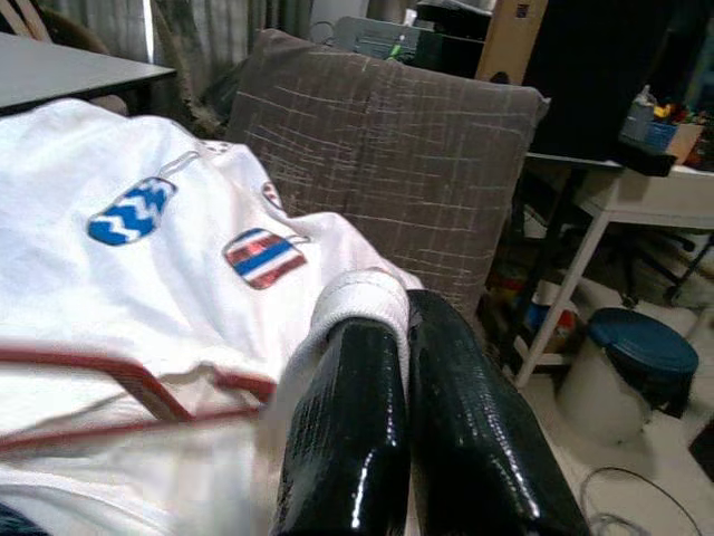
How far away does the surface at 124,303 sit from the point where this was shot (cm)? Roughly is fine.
Roughly 21 centimetres.
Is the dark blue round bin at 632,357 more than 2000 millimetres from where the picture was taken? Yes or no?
No
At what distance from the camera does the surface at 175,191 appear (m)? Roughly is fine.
Depth: 0.26 metres.
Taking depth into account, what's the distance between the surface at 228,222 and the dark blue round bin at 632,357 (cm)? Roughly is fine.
I'd say 109 centimetres.
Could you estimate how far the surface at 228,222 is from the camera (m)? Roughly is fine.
Around 0.25 metres.
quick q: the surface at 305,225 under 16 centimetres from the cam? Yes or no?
No
